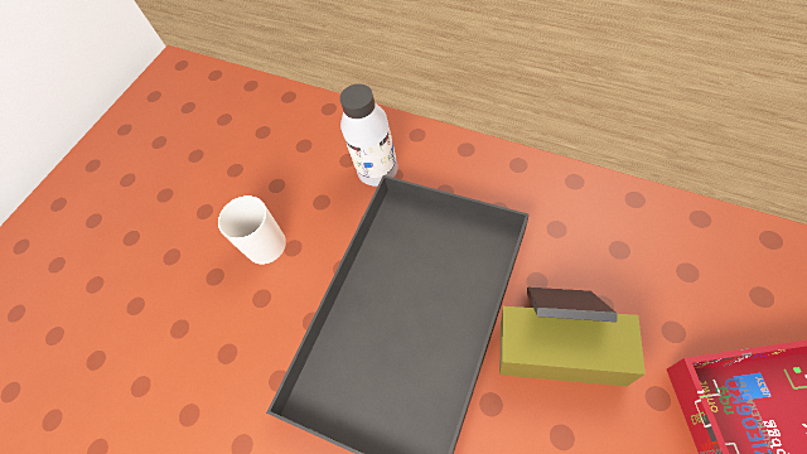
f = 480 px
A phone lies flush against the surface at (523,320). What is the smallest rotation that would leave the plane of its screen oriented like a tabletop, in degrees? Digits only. 0
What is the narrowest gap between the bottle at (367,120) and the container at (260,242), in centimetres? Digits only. 9.8
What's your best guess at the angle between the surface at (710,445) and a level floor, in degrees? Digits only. 90
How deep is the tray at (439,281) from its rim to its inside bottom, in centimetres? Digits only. 2.4
